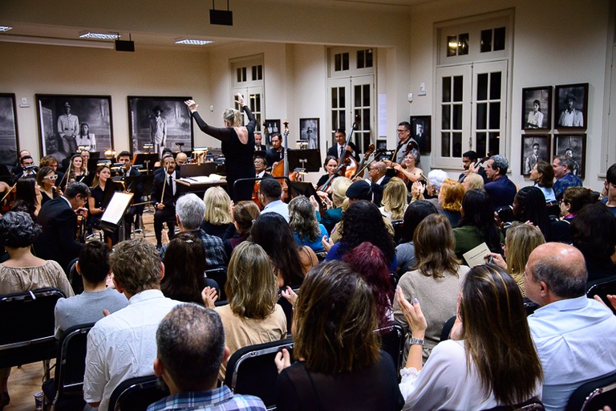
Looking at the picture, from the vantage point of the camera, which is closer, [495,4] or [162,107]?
[495,4]

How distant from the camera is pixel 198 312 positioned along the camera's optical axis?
1610 millimetres

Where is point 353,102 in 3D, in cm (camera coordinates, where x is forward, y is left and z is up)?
(1168, -94, 213)

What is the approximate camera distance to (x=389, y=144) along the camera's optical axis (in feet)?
35.3

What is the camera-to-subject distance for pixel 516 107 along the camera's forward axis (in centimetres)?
884

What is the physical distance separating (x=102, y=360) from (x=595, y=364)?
74.7 inches

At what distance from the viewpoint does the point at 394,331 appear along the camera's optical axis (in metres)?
2.47

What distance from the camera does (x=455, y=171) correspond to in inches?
392

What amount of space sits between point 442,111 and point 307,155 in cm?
258

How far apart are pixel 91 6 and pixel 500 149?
6525mm

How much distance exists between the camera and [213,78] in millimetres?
16234

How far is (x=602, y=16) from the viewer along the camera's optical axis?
764cm

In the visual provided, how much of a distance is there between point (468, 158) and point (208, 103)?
972 cm

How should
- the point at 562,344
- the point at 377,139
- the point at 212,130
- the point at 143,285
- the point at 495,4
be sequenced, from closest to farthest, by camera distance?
the point at 562,344, the point at 143,285, the point at 212,130, the point at 495,4, the point at 377,139

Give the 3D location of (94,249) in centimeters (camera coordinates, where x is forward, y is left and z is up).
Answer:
(289, 109, -22)

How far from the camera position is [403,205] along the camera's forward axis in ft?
17.1

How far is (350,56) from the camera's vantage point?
1164cm

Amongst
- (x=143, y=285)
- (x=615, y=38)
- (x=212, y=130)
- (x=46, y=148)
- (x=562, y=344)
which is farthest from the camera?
(x=46, y=148)

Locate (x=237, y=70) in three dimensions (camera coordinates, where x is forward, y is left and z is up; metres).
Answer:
(15.14, 1.90, 3.62)

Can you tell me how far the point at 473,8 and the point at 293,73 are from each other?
16.2 ft

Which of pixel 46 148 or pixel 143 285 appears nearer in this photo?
pixel 143 285

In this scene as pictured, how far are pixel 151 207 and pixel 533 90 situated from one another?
322 inches

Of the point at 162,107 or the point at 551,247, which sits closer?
the point at 551,247
